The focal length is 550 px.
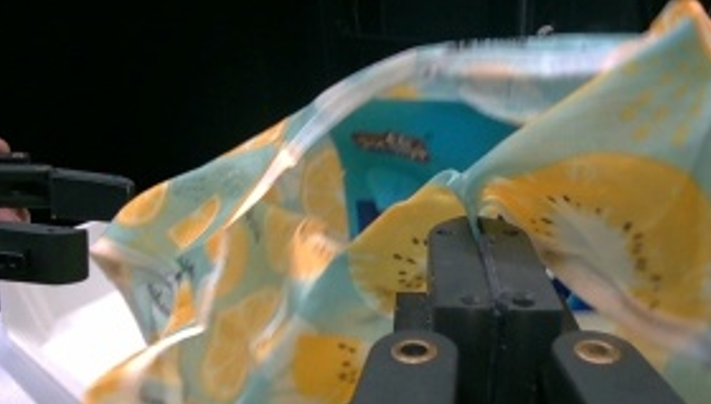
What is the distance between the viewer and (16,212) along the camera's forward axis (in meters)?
0.32

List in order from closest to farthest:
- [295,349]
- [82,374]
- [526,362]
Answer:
[526,362], [295,349], [82,374]

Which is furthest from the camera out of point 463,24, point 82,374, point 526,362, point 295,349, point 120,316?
point 463,24

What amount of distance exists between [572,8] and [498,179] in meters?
2.06

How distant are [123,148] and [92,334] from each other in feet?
3.34

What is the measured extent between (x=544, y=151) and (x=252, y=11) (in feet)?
5.45

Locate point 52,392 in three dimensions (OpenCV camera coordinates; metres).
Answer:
(-0.240, 0.153, 0.466)

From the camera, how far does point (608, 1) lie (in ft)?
5.87

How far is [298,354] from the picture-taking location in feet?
0.45

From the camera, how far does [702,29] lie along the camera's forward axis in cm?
9.0

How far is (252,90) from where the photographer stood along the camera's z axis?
1.71m

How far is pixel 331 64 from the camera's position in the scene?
1671mm

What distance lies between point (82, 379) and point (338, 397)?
0.41m

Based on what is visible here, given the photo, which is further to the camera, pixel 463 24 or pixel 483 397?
pixel 463 24

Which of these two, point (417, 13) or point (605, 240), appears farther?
point (417, 13)

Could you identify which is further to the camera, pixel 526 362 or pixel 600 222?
pixel 600 222

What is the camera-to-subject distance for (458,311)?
0.08m

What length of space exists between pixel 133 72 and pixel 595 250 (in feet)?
4.90

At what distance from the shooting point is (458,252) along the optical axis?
9.7 centimetres

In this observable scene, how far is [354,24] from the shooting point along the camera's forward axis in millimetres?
1635

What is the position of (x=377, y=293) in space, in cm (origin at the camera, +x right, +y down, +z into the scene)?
(0.6, 2.3, 13.6)

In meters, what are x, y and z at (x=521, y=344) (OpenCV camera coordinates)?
(0.024, 0.020, 0.076)
